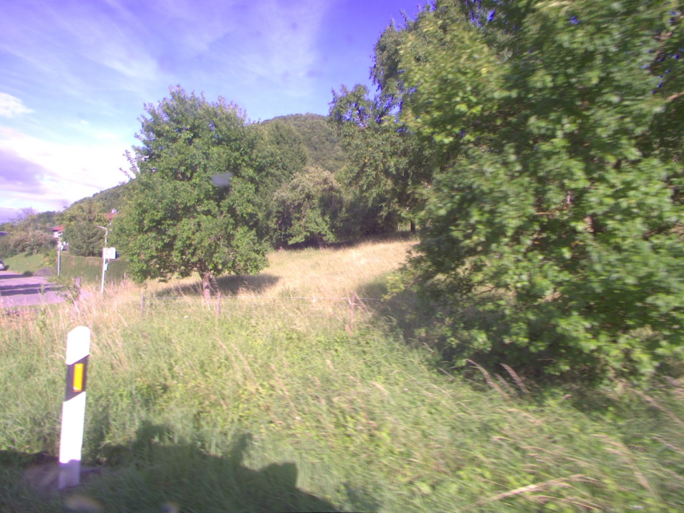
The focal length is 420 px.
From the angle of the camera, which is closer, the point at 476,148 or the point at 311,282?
the point at 476,148

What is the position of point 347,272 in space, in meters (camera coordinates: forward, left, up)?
(22.26, -0.27, -0.85)

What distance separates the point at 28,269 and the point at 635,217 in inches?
2585

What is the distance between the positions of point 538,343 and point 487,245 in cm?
167

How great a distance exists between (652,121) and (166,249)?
51.3 feet

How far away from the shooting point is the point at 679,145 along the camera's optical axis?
487 cm

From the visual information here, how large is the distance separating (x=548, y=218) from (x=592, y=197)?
1.63m

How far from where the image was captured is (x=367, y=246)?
1262 inches

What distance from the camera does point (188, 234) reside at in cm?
1341

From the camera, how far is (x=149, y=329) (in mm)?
7360

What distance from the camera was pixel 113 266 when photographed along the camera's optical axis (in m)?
31.1

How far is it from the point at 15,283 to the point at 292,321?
136ft

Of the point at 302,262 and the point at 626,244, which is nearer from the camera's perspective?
the point at 626,244

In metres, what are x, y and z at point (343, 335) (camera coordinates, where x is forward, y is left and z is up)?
(6.98, -0.02, -1.27)

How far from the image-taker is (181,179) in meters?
16.0

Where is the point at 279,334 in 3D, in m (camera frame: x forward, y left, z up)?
(7.40, 1.11, -1.33)

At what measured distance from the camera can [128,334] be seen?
724cm

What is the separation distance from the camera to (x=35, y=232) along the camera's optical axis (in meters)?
61.5

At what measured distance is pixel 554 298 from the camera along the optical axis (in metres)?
4.30

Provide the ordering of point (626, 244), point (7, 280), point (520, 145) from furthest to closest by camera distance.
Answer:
point (7, 280) > point (520, 145) > point (626, 244)

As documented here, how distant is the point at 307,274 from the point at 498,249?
21.1m

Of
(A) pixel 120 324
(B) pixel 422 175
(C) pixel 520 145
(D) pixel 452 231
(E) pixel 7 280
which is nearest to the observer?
(C) pixel 520 145
